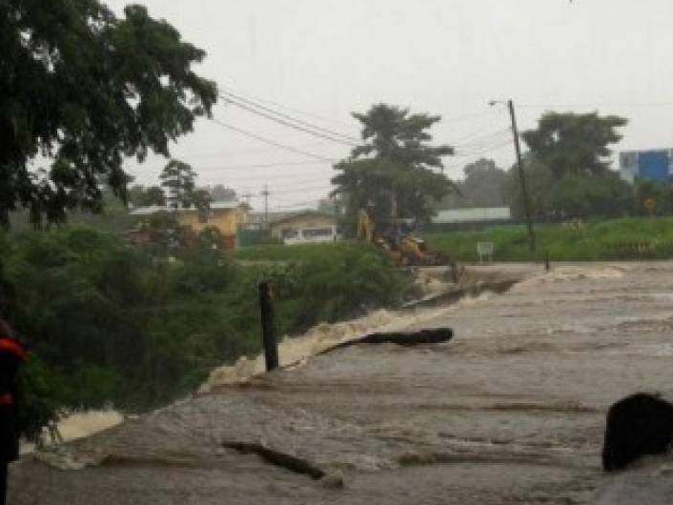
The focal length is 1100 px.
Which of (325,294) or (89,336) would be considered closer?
(89,336)

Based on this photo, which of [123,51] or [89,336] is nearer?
[123,51]

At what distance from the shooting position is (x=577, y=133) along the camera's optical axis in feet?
236

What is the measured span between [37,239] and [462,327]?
15079 millimetres

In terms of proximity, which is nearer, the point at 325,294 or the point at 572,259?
the point at 325,294

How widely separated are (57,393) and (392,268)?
30.2m

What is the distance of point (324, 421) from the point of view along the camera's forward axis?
10.4 metres

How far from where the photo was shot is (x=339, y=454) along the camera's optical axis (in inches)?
342

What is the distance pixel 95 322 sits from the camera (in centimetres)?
3092

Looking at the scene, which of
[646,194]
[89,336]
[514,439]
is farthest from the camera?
[646,194]

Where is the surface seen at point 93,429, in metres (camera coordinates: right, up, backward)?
(-3.46, -2.52, -15.54)

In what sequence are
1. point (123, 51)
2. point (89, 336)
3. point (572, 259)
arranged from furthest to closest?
1. point (572, 259)
2. point (89, 336)
3. point (123, 51)

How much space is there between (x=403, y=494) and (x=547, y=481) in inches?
40.4

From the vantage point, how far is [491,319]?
22936mm

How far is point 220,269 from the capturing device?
38529 millimetres

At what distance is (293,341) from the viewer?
26410mm

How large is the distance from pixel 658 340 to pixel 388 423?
326 inches

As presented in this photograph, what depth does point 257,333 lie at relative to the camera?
35.7 meters

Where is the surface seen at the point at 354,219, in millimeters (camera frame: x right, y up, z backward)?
(1097, 2025, -68297)

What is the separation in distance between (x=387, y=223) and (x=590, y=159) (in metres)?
19.8

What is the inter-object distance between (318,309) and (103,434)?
33.7 meters

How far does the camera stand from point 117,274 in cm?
3228

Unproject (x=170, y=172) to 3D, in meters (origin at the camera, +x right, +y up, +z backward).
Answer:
(-6.77, 3.23, -44.94)
